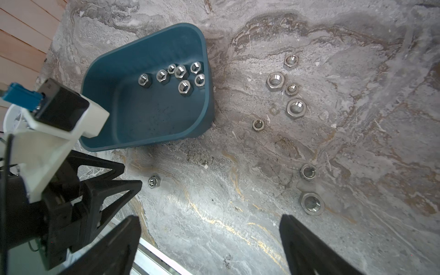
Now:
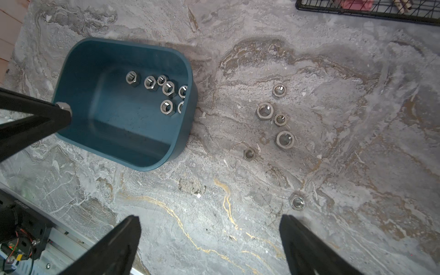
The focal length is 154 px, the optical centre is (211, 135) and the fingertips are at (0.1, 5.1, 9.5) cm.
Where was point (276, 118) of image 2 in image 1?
[287, 88]
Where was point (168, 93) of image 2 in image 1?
[181, 76]
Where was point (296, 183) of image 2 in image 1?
[307, 153]
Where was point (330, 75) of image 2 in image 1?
[347, 43]
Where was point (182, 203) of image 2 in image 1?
[190, 173]
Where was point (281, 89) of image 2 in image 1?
[293, 59]
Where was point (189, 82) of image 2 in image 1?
[203, 54]
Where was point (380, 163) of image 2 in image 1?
[405, 131]
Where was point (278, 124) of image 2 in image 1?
[289, 94]
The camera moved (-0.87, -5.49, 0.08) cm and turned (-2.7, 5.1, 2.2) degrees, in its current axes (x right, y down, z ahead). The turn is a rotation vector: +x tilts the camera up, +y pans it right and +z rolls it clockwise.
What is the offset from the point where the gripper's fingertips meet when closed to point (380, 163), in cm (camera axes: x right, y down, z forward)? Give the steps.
In image 1: (405, 131)
Lens distortion: small
Corrected for the turn = (405, 131) rotated by (2.7, -5.1, -2.2) degrees = (373, 118)
Shift in y = 118 - 163 = -45 px
Pixels from centre = 118 - 135 = -17 px
Depth = (focal length * move down - pixels from centre * move ahead) / shift = (154 * (-5.49) - (-17) * 0.08) / (-45) = (-845.46 - (-1.36)) / (-45) = -844.1 / (-45) = 18.8 cm
Right of the camera ~ 20.8 cm
Down from the camera ~ 3.1 cm
From the fingertips = (right, down, depth) - fingertips = (20.8, 3.1, 18.8) - (0.1, 5.1, 9.5) = (20.7, -2.0, 9.3) cm
Would the fingertips close on that exact spot? no
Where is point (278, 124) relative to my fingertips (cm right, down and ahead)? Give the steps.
In image 1: (289, 94)
Lens distortion: small
Corrected for the turn = (289, 94) rotated by (2.7, -5.1, -2.2) degrees = (272, 85)
Shift in y = 85 - 124 = -39 px
Pixels from centre = 85 - 135 = -50 px
Depth = (focal length * move down - pixels from centre * move ahead) / shift = (154 * (-5.49) - (-50) * 0.08) / (-39) = (-845.46 - (-4)) / (-39) = -841.46 / (-39) = 21.6 cm
Right of the camera = (x - centre x) * depth / focal length = (278 - 211) * 21.6 / 154 = 9.4 cm
Down from the camera = (y - centre y) * depth / focal length = (124 - 135) * 21.6 / 154 = -1.5 cm
From the fingertips = (right, down, depth) - fingertips = (9.4, -1.5, 21.6) - (0.1, 5.1, 9.5) = (9.3, -6.6, 12.1) cm
Would the fingertips close on that exact spot? no
